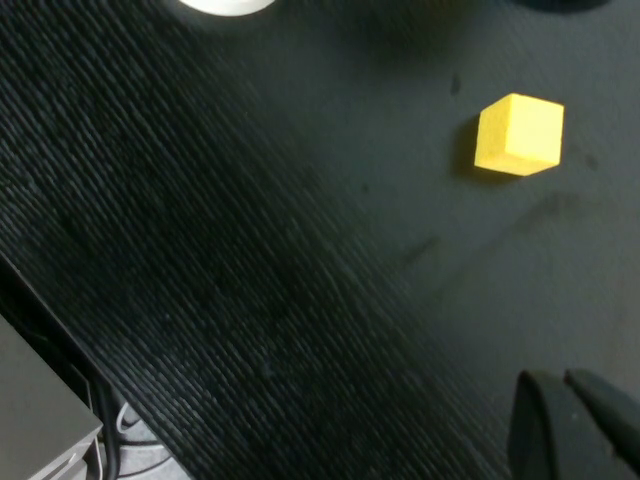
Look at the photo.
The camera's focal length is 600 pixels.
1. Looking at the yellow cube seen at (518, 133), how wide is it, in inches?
Maybe 1.9 in.
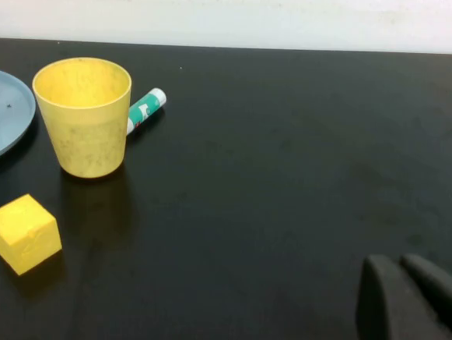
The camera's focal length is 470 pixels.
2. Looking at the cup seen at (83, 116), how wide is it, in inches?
Maybe 2.6 in.
